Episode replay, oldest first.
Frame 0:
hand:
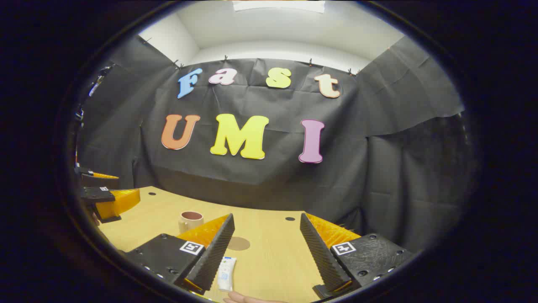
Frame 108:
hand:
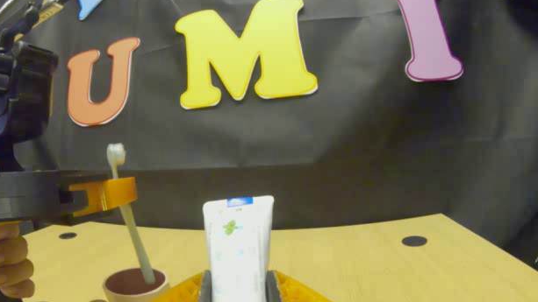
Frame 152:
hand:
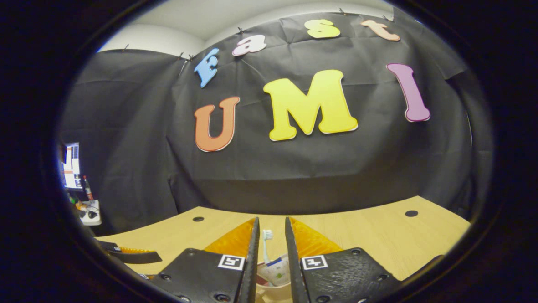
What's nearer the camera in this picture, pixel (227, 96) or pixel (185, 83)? Pixel (227, 96)
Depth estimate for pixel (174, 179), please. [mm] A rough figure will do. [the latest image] Around 845 millimeters
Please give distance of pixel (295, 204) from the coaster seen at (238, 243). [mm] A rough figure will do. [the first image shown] Around 519 millimeters
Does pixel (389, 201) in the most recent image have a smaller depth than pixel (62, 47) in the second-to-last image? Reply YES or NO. YES
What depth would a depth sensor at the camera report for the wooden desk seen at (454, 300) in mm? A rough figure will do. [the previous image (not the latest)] Around 268 millimeters
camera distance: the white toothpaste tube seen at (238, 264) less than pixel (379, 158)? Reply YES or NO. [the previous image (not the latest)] YES
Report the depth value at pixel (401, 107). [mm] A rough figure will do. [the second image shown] Around 590 millimeters
